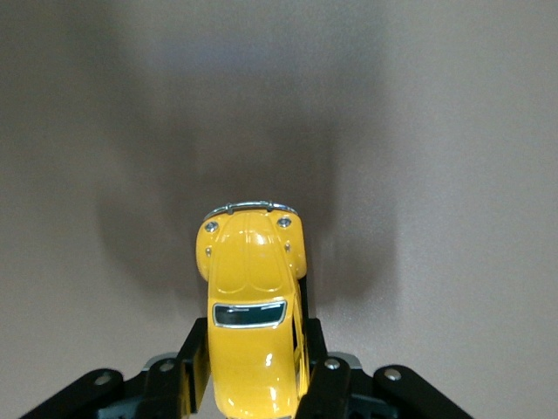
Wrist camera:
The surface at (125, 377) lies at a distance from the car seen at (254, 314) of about 9.7cm.
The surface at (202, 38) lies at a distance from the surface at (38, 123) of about 8.4cm.
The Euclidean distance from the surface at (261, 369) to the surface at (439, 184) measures 10.6cm.
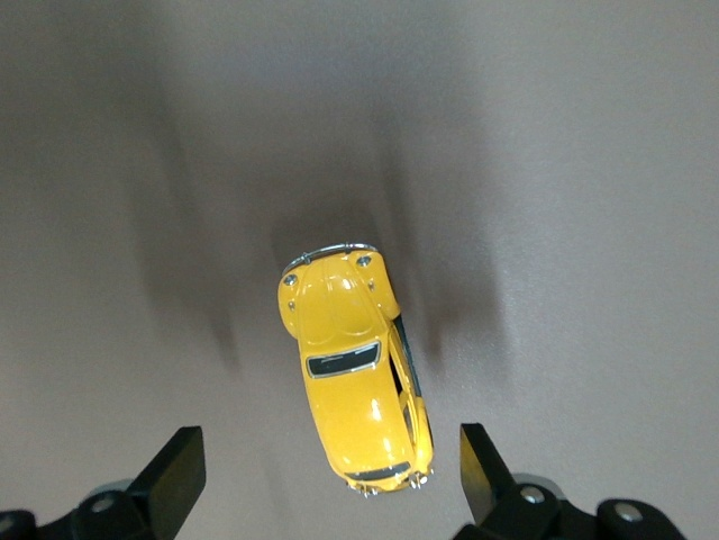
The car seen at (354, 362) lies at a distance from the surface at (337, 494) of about 9.8cm.
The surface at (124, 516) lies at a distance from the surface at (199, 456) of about 4.8cm.
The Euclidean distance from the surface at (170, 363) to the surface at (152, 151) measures 9.5cm.
